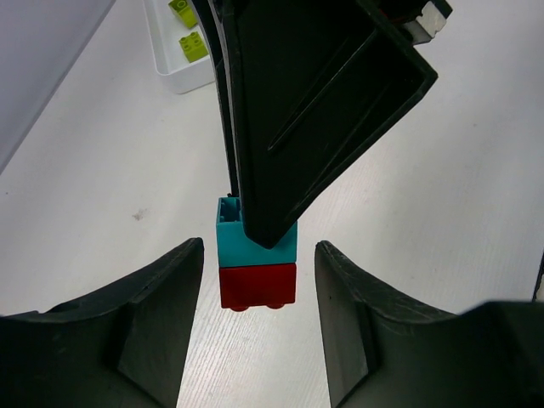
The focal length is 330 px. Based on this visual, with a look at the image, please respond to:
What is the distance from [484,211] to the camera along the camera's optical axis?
13.64 inches

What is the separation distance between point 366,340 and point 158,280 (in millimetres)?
59

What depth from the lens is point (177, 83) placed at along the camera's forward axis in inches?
17.95

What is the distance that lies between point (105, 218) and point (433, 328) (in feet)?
1.508

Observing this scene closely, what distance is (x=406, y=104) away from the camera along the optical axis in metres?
0.100

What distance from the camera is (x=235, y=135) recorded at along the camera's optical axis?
106 mm

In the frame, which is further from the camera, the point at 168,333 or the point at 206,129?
the point at 206,129

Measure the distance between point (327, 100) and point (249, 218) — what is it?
0.152 ft

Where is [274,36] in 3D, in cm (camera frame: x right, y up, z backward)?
(0.2, 5.0, -9.5)

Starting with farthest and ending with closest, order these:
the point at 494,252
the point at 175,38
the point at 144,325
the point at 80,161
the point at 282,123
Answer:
the point at 175,38
the point at 80,161
the point at 494,252
the point at 282,123
the point at 144,325

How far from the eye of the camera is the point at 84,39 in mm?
562

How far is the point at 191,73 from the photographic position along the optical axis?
1.463ft

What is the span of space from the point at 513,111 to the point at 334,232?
0.247 meters

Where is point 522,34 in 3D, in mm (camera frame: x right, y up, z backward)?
(309, 213, -400)

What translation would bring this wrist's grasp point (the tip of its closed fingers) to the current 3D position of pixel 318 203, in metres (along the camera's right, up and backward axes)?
(0.063, 0.024, -0.236)

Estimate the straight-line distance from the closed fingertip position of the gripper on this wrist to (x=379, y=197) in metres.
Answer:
0.260

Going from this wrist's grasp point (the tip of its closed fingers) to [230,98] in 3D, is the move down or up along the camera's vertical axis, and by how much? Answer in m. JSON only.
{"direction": "up", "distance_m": 0.051}

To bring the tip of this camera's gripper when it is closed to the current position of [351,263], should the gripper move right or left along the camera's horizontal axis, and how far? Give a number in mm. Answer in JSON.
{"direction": "right", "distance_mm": 34}

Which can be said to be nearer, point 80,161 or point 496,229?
point 496,229

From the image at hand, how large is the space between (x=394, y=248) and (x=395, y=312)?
0.991ft

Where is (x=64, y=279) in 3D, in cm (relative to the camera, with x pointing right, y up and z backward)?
(-26.1, -8.9, -42.1)

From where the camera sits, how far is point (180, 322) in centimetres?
11.6

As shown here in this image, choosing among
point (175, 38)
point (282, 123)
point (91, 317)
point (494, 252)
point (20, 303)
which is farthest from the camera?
point (175, 38)

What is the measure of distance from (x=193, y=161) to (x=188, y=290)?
0.332m

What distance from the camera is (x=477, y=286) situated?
12.83 inches

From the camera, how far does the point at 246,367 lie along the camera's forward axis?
0.345 meters

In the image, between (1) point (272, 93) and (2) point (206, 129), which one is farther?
(2) point (206, 129)
